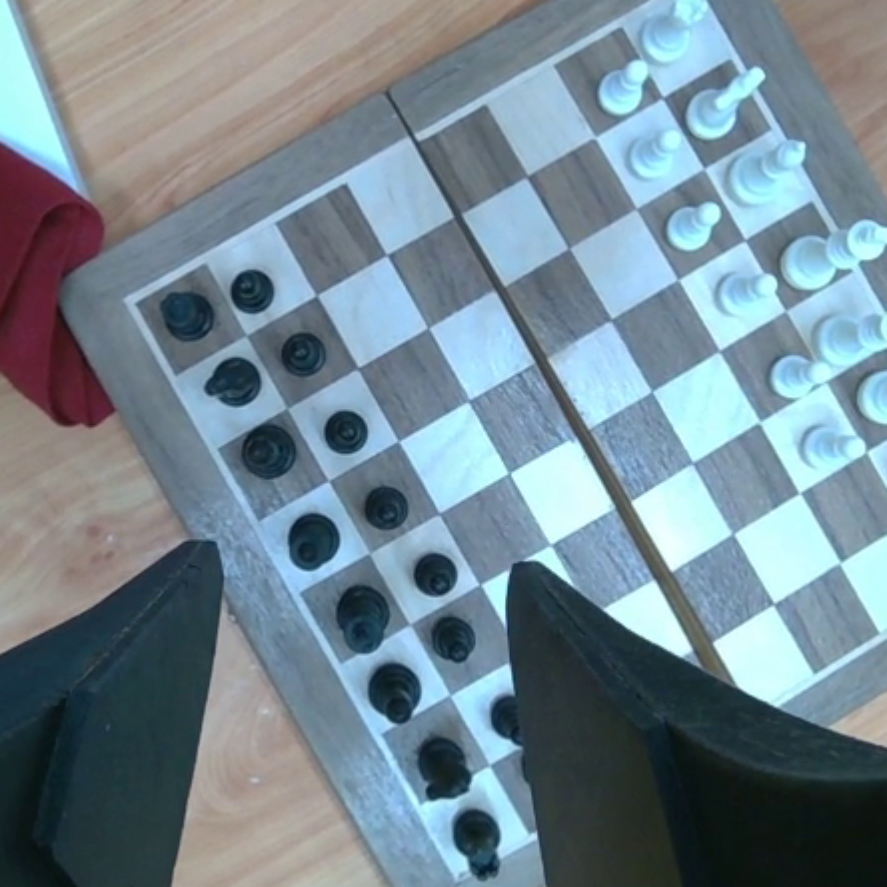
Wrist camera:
**Question:** Looking at the image, how far left or right of the fingertips is the wooden chessboard seen at column 562, row 494? Roughly is fine.
**Answer:** right: 7 cm

